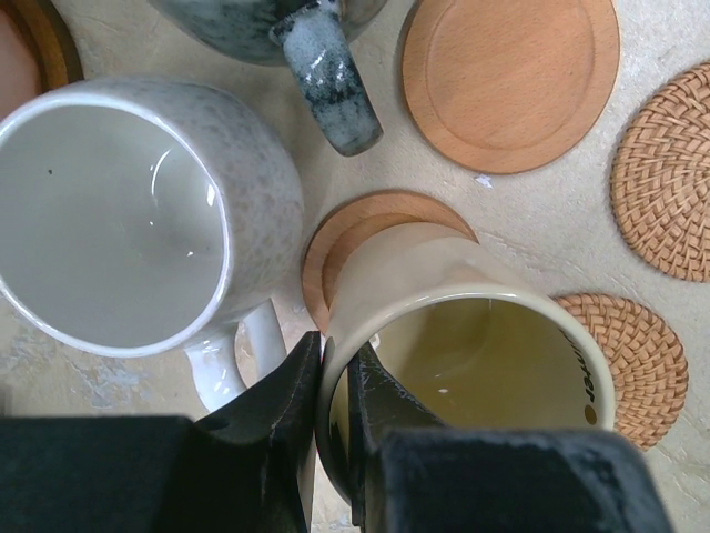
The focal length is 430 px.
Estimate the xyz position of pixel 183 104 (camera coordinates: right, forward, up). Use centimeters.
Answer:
(-5.1, 12.3, 4.8)

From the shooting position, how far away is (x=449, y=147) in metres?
0.191

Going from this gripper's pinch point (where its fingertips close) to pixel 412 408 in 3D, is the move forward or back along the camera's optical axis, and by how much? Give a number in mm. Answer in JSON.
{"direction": "back", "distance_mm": 64}

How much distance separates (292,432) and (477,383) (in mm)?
132

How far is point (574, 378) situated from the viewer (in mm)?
133

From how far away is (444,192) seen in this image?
20.2 centimetres

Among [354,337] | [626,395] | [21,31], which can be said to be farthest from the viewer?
[626,395]

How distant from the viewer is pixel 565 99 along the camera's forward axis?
182 millimetres

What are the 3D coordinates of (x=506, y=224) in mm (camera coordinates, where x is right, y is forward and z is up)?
(69, 205, 22)

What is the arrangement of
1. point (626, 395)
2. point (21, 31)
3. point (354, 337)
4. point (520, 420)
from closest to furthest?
point (354, 337) < point (520, 420) < point (21, 31) < point (626, 395)

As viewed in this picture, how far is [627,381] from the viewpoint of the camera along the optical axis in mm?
221

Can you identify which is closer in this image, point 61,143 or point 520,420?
point 61,143

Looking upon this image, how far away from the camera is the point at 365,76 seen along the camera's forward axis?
0.622ft

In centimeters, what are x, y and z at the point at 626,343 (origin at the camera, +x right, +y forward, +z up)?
(13.3, 21.4, -3.7)

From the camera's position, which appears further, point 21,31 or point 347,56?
point 21,31

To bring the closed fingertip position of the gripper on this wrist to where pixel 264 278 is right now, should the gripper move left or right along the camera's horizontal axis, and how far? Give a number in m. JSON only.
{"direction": "left", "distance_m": 0.024}

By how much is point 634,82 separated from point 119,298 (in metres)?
0.226

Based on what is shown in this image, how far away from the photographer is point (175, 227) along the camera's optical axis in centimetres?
20.0

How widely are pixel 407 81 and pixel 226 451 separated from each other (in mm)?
177

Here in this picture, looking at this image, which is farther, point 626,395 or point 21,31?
point 626,395

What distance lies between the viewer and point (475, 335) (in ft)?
0.653

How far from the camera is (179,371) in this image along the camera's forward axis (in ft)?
0.791

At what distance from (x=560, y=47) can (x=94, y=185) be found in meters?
0.192

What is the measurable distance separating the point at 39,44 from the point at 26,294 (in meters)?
0.123

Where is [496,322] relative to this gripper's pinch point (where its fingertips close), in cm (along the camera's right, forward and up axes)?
(6.7, 4.0, 0.2)

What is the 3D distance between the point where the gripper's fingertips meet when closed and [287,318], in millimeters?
82

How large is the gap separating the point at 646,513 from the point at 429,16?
19.2 centimetres
